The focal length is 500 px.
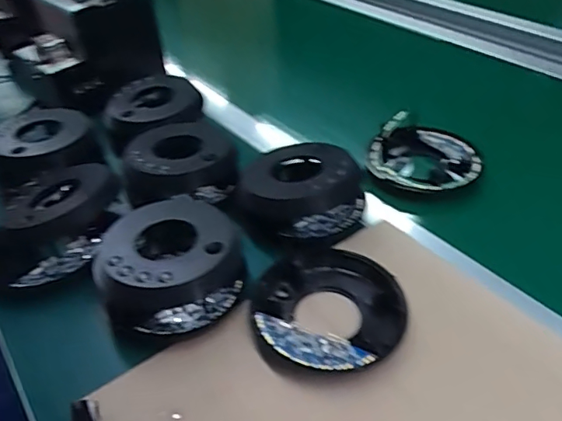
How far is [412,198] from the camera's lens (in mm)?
560

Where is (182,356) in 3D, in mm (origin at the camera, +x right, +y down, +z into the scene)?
(-80, 119, 403)

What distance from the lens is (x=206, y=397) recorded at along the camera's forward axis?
0.380 m

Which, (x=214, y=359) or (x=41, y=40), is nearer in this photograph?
(x=214, y=359)

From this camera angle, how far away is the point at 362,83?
4.375 ft

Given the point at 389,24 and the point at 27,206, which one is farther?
the point at 389,24

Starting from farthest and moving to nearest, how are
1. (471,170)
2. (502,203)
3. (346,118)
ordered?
(346,118), (502,203), (471,170)

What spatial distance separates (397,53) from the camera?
3.644 ft

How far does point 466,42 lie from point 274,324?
810mm

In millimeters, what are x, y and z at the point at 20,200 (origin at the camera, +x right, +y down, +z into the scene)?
(-268, -10, 507)

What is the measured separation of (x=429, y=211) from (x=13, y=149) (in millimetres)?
797

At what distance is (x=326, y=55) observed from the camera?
1.338m

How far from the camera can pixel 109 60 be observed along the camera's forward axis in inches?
28.17

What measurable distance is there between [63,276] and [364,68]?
98.5 cm

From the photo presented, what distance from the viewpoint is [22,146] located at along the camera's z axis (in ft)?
1.782

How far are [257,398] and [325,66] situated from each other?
113.8cm

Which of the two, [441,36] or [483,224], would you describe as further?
[483,224]

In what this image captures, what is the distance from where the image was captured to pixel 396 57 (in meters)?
1.130

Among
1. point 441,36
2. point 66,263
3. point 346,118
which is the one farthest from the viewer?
point 346,118

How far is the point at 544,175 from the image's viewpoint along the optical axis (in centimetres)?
102.8

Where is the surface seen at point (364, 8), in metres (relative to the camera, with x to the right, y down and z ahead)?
(0.171, -0.419, 1.048)

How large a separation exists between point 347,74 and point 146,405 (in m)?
1.114

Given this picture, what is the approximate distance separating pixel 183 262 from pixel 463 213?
94.5 cm
